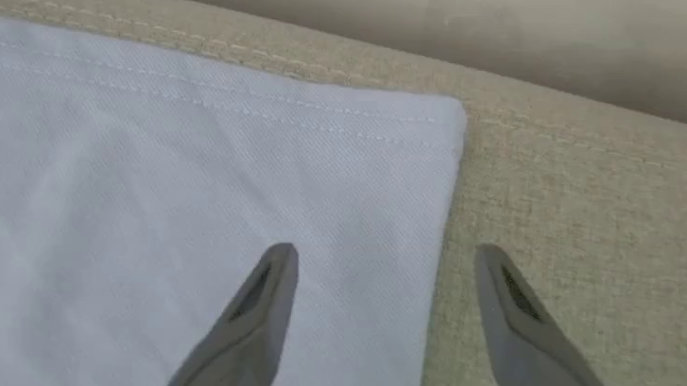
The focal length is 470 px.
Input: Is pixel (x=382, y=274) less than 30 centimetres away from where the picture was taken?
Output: yes
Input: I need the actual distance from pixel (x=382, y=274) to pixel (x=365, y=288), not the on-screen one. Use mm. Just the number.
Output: 7
